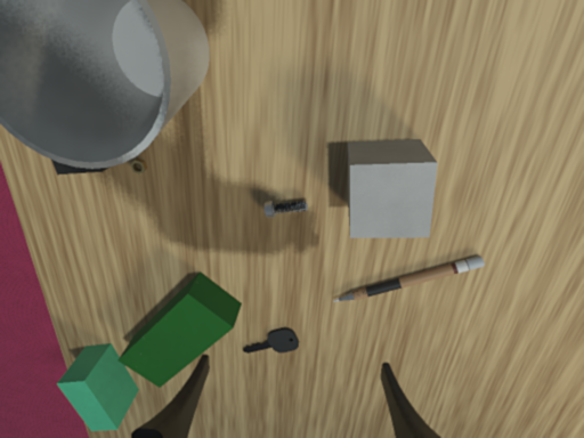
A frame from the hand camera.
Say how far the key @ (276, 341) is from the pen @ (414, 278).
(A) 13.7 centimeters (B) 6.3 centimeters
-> A
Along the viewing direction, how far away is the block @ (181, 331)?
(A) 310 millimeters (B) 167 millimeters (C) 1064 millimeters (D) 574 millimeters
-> A
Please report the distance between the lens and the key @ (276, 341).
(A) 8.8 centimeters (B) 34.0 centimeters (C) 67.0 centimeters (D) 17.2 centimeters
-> B
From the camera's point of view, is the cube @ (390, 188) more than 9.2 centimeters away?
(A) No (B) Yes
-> B
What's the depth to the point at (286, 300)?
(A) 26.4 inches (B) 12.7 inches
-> B
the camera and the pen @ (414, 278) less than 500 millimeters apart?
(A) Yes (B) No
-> A
